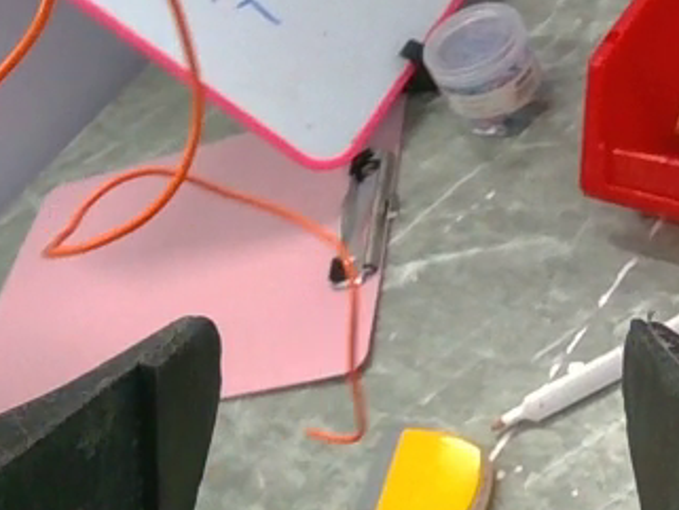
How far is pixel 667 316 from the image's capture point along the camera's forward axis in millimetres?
408

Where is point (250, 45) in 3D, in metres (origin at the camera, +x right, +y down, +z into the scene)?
(-0.051, -0.124, 0.549)

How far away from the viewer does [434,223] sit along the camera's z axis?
0.518 m

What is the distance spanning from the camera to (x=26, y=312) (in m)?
0.660

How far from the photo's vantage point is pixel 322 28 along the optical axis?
56.1 centimetres

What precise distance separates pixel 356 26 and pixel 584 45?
0.463 feet

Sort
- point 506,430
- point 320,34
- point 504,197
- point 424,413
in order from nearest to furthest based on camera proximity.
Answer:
1. point 506,430
2. point 424,413
3. point 504,197
4. point 320,34

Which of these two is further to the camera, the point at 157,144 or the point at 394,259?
the point at 157,144

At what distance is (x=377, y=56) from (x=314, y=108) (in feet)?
0.180

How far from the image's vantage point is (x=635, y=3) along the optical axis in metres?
0.425

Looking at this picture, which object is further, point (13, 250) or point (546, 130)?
point (13, 250)

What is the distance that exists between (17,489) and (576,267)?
1.290 ft

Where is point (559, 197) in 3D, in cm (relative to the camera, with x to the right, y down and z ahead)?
(11.9, -3.1, 48.4)

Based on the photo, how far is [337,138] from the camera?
1.810 feet

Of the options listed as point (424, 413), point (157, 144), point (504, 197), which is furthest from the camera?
point (157, 144)

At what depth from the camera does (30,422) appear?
0.103 meters

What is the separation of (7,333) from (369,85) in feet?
0.995

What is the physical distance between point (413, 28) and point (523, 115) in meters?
0.100

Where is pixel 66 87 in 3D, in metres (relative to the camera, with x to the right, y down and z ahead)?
(-0.220, -0.137, 0.780)

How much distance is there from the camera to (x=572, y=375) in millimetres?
404

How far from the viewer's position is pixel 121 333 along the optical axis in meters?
0.596

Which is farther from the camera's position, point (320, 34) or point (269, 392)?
point (320, 34)

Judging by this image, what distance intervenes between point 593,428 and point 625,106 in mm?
155
